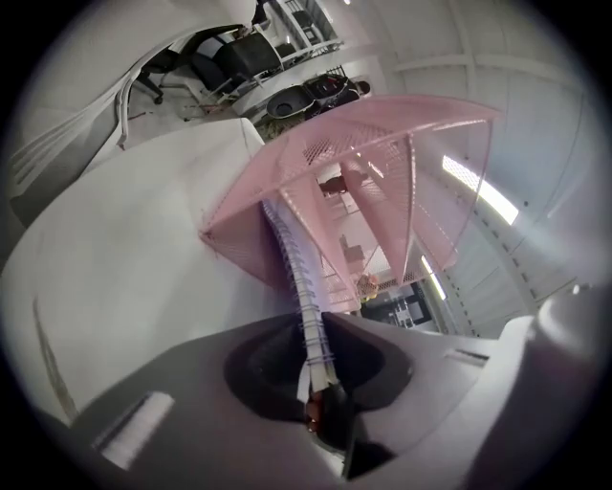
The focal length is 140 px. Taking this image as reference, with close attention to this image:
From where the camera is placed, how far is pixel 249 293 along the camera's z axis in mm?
144

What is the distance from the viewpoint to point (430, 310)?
3399 mm

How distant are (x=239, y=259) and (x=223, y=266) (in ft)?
0.061

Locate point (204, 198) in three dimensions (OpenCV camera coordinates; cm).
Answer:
(-10.6, -4.5, 12.4)

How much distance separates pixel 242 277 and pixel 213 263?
37 millimetres

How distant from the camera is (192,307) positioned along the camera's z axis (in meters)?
0.083

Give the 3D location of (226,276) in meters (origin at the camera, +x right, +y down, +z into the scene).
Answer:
(-0.078, 0.031, 0.124)

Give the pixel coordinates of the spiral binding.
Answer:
(307, 286)

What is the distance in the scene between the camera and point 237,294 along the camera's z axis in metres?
0.128

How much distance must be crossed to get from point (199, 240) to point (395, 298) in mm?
5430

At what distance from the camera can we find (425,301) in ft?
12.030

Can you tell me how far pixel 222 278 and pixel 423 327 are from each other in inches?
216.35

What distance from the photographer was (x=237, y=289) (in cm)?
13.1

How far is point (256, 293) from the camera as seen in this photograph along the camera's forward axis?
154 millimetres

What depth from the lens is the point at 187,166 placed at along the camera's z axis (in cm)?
11.0
